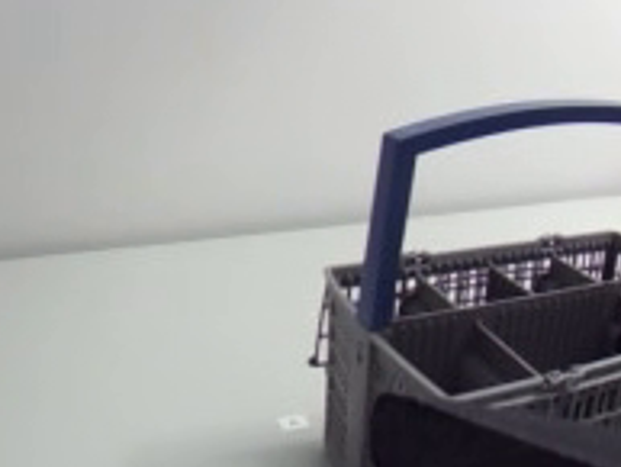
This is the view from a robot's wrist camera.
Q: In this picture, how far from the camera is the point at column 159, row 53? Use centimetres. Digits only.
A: 74.3
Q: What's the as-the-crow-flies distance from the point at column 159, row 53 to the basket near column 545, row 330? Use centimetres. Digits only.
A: 51.8
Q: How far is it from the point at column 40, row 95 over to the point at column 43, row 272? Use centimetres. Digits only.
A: 18.7
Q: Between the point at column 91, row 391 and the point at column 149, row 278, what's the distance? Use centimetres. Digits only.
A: 21.7
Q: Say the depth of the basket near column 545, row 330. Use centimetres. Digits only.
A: 38.6
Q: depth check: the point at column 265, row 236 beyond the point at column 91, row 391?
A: Yes.
